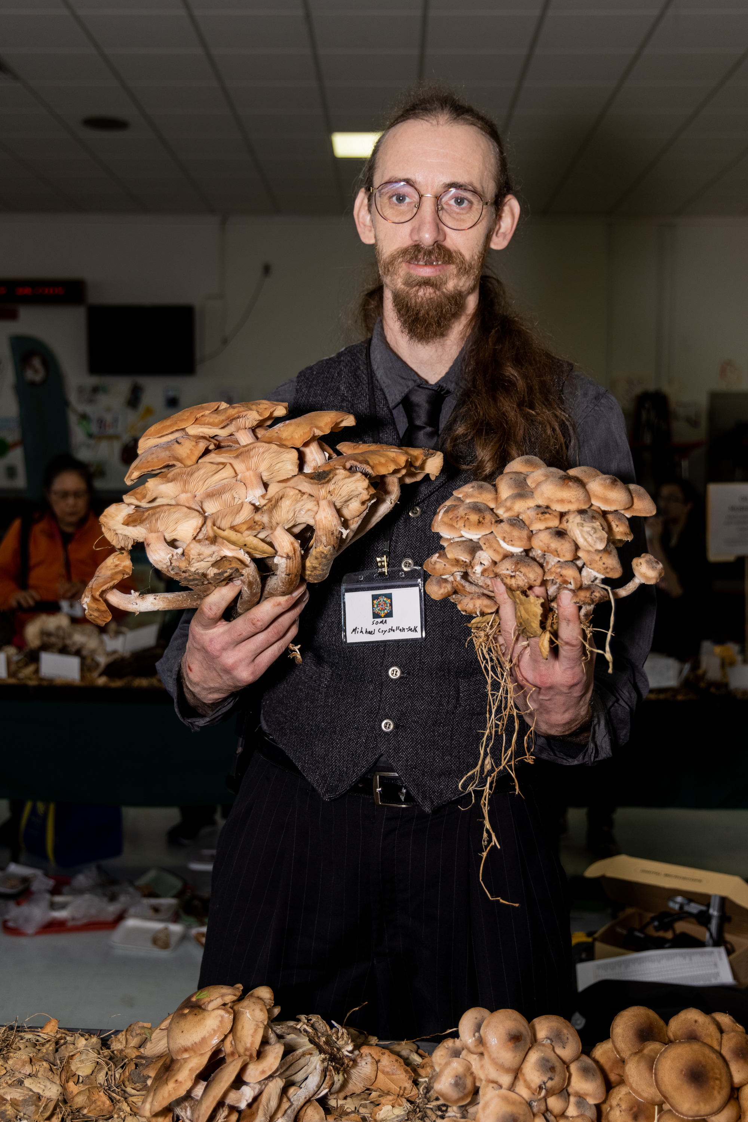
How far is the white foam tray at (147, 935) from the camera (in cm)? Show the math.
Edges: (112, 934), (179, 942)
Real size ≈ 28.4 cm
Apparent size = √((179 − 112)² + (942 − 934)²) = 67 px
Focal length ≈ 840 px
Depth = focal length × real size ÷ apparent size = 840 × 28.4 ÷ 67 = 356.1 cm
